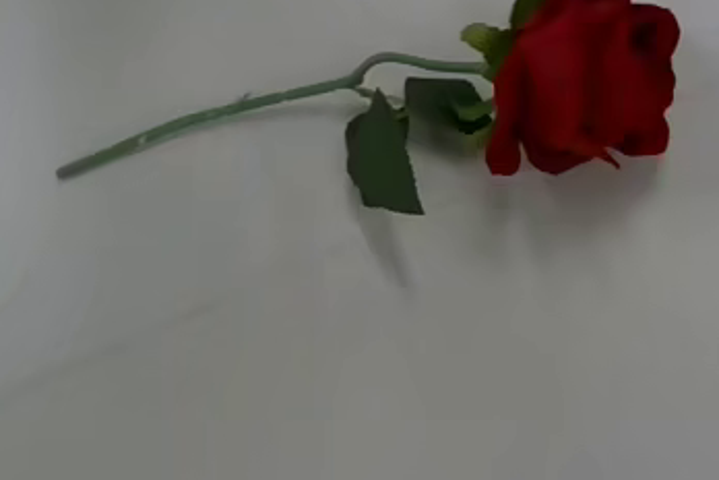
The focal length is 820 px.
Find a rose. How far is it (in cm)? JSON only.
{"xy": [594, 69], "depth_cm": 28.6}
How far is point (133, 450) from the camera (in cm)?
35.0
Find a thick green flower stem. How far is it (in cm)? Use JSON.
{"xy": [360, 75], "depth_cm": 39.4}
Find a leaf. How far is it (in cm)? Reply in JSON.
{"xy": [381, 166], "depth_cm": 34.8}
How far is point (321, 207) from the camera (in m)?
0.37
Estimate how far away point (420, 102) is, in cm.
37.2
